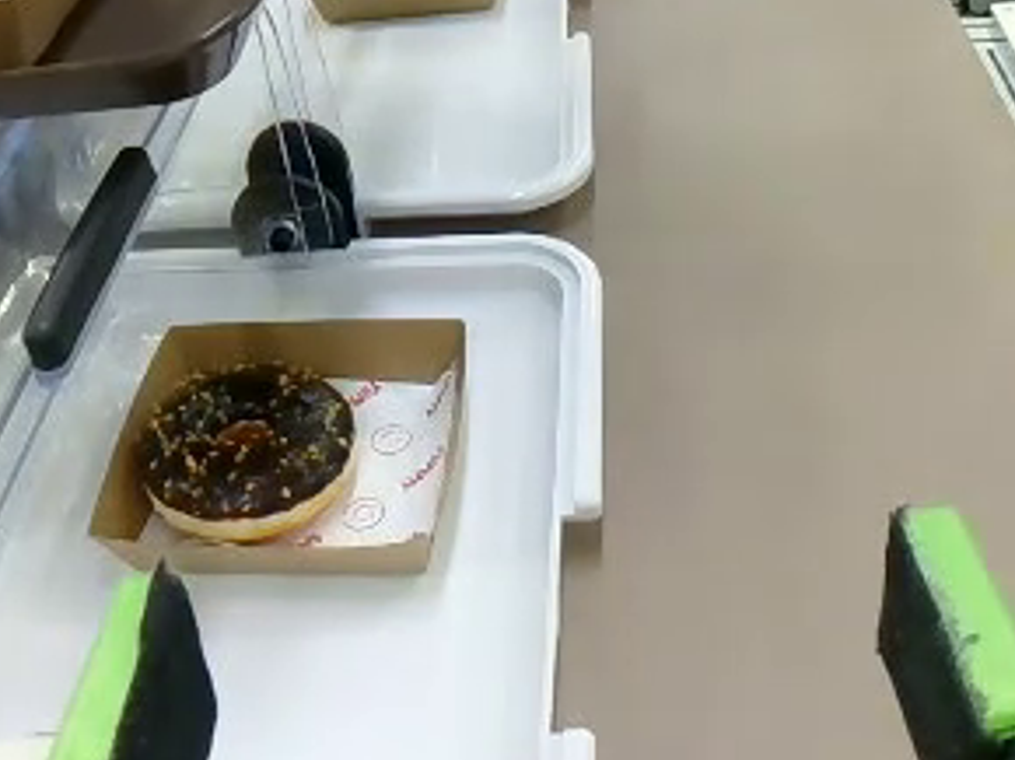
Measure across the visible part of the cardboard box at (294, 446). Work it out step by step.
Actual span ≈ 14.7 cm
Opposite edges: (117, 446), (460, 446)
Span in pixels = 460 − 117 = 343 px
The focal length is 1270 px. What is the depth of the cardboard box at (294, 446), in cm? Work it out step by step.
Depth = focal length × actual span / span in pixels = 1270 × 14.7 / 343 = 54.4 cm
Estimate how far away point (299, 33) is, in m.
0.85
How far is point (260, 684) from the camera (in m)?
0.45
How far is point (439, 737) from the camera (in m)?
0.42
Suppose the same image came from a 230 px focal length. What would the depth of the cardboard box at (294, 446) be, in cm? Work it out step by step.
Depth = focal length × actual span / span in pixels = 230 × 14.7 / 343 = 9.9 cm
